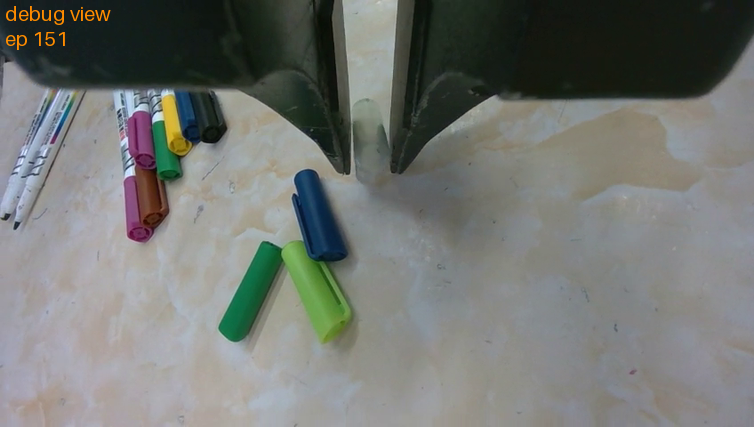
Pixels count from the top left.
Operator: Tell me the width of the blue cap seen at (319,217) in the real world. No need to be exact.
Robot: About 14 millimeters.
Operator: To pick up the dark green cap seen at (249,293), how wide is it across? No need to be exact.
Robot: About 12 millimeters.
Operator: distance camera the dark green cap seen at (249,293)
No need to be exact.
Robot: About 159 millimeters.
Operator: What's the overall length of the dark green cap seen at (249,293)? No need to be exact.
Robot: About 43 millimeters.
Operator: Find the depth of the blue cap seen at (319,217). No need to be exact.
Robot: About 151 millimeters.
